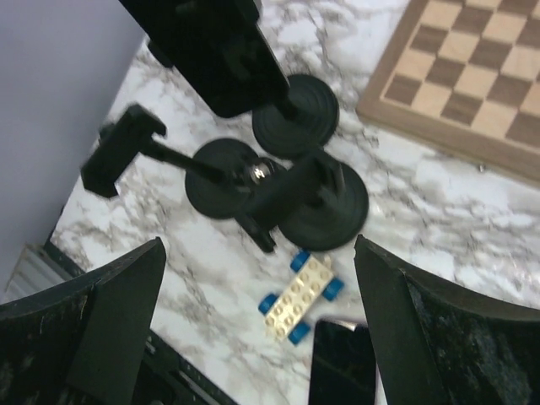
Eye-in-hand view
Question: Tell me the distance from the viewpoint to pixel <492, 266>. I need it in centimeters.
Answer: Roughly 32.2 cm from the viewpoint.

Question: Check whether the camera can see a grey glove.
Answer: No.

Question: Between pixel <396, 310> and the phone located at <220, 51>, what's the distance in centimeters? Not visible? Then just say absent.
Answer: Roughly 21.9 cm.

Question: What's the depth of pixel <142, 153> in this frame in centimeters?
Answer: 28.3 cm or so.

